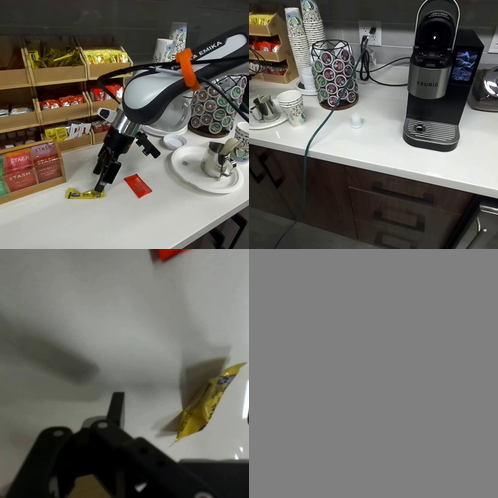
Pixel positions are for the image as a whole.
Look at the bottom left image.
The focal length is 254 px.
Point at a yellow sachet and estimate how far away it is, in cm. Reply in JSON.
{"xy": [207, 405], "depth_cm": 19.1}
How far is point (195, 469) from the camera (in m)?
0.090
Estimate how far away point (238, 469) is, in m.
0.091
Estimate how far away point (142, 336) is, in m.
0.146
